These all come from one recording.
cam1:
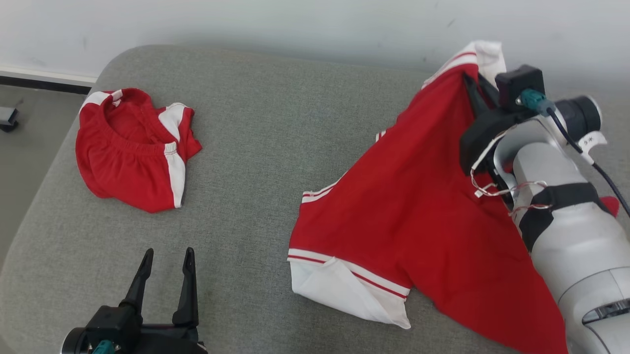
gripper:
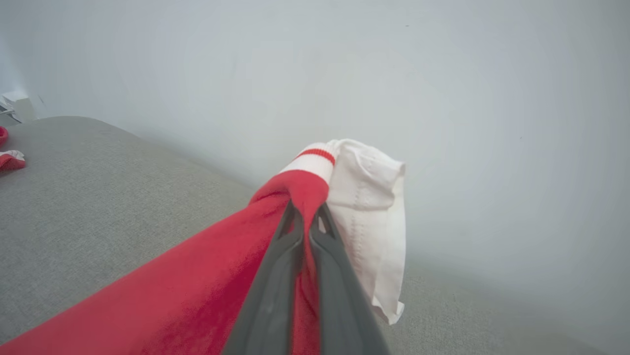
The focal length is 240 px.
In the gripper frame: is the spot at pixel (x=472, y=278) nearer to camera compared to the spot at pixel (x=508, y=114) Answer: nope
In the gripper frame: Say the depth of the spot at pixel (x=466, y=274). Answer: 41.8 cm
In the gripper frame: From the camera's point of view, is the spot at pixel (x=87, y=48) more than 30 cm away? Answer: yep
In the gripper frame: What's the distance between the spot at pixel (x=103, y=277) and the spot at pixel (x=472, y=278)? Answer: 51.5 cm
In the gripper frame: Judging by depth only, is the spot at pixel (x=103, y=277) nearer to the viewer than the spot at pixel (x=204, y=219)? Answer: yep
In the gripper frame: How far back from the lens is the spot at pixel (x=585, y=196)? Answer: 29.3 cm
